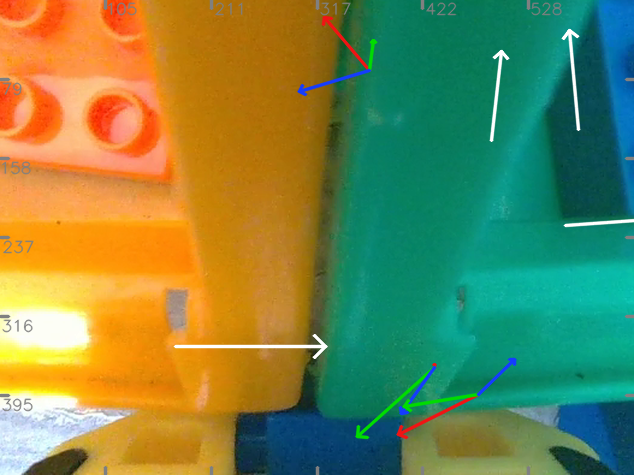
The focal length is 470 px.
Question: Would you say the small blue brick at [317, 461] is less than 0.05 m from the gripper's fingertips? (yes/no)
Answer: yes

